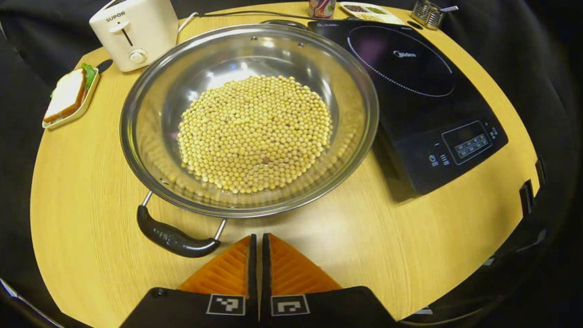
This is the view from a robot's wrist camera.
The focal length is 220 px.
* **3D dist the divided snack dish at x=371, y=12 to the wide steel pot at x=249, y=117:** 485 mm.
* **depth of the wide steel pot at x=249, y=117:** 244 mm.
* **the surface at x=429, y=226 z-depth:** 208 mm.
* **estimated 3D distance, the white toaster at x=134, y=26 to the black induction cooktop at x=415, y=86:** 416 mm.
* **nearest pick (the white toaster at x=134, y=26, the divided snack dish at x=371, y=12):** The white toaster.
